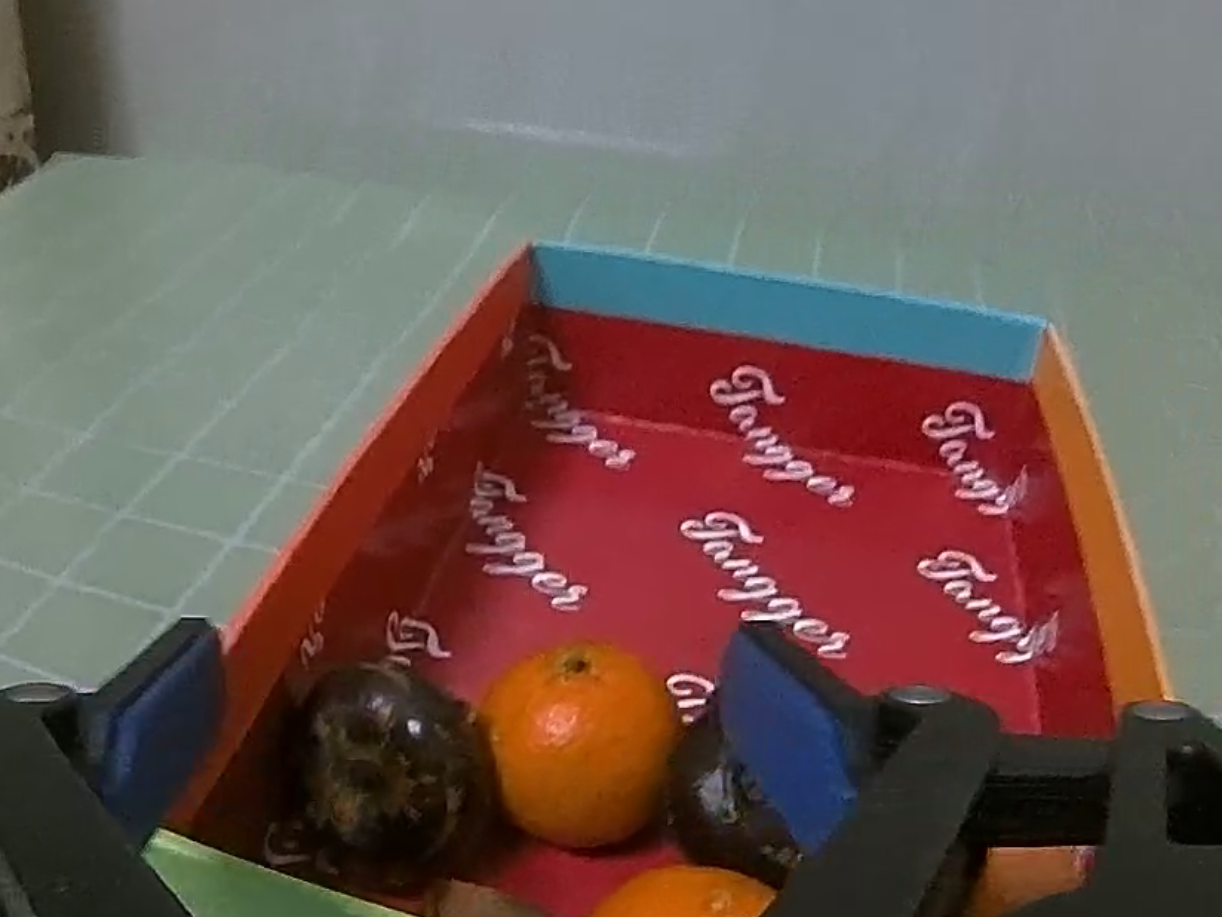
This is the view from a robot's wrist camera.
* **width of the orange at x=580, y=724 in scene (cm):** 3.6
* **Euclidean distance the orange at x=580, y=724 to the dark fruit at x=390, y=764 (cm):** 3.6
